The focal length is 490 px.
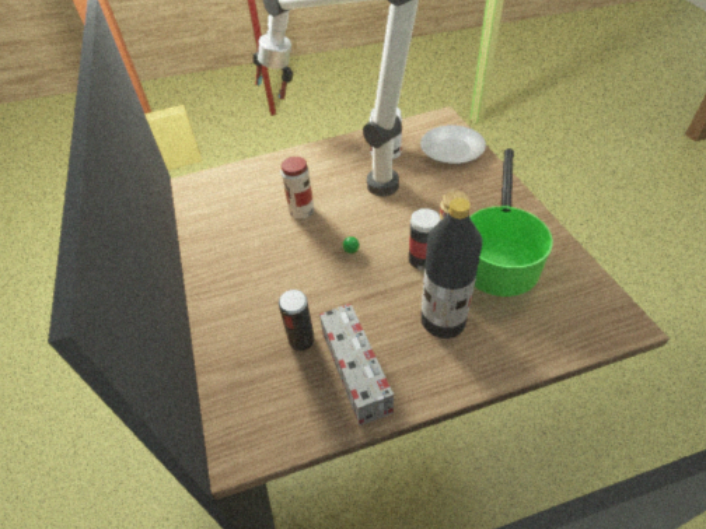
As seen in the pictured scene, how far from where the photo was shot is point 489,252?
1098 millimetres

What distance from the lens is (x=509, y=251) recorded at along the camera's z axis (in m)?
1.10

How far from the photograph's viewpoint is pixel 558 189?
2437 millimetres

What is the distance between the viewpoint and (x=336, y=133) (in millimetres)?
2849

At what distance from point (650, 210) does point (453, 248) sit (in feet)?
6.39

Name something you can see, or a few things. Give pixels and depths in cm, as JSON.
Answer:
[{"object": "pot", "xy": [510, 242], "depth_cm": 111.4}, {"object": "jar", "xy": [419, 235], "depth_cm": 99.5}, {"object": "can", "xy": [297, 319], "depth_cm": 87.8}, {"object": "box", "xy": [356, 364], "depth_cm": 85.9}]

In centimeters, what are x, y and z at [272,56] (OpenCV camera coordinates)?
(-21.5, -55.7, 127.2)

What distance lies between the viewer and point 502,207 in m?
1.06

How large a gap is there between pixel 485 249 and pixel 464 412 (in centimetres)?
37.4

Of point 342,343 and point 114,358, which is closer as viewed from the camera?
point 114,358

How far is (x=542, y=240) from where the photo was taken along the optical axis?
1.04m

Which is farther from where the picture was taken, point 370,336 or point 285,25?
point 285,25

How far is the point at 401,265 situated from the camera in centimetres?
109.2

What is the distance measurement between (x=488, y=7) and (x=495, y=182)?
156.3 cm

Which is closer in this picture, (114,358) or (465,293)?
(114,358)

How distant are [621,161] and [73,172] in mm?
2628

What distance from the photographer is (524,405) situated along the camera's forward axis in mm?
1750

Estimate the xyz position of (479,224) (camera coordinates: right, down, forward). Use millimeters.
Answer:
(275, -88, 1086)
